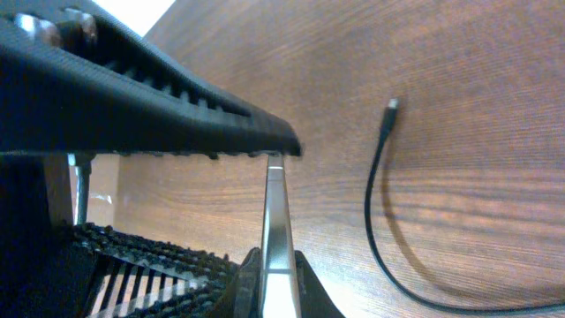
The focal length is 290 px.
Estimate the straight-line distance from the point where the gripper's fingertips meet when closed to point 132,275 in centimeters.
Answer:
6.5

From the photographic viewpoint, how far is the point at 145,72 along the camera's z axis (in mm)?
82

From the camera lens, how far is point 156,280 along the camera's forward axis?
4.60 inches

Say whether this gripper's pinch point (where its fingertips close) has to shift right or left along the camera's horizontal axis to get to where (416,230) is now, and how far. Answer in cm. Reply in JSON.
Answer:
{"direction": "right", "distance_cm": 9.6}

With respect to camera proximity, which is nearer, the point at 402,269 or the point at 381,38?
the point at 402,269

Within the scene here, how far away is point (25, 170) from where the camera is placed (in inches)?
3.51

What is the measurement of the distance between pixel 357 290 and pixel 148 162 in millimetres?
526

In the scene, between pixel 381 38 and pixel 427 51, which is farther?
pixel 381 38

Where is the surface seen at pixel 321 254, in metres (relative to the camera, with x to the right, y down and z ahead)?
(0.038, 0.087, 0.256)

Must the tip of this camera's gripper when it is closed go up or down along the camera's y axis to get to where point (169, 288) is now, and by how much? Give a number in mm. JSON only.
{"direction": "down", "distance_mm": 18}

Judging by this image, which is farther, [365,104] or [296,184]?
[296,184]

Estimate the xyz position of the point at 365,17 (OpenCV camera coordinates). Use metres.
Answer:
(0.075, -0.124, 0.251)

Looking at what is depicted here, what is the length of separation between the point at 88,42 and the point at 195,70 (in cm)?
44.7

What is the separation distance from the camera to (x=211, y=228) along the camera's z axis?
396 mm

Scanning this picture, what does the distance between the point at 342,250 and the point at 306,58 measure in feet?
0.628

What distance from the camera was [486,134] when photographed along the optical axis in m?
0.175

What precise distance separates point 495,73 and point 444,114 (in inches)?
1.42

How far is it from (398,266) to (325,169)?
0.100 meters

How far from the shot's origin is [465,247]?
17.7 centimetres

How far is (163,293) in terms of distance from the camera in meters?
0.112

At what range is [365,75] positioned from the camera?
24.4cm

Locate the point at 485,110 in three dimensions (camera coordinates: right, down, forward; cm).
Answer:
(12.9, -2.9, 17.7)

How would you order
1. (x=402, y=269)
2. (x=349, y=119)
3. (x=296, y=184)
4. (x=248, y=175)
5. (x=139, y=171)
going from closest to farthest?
1. (x=402, y=269)
2. (x=349, y=119)
3. (x=296, y=184)
4. (x=248, y=175)
5. (x=139, y=171)

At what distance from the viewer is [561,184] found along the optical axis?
5.86 inches

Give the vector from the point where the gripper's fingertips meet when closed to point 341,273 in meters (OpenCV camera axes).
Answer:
(0.051, 0.061, 0.144)

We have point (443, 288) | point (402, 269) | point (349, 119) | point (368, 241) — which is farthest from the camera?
point (349, 119)

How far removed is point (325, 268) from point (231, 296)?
206 millimetres
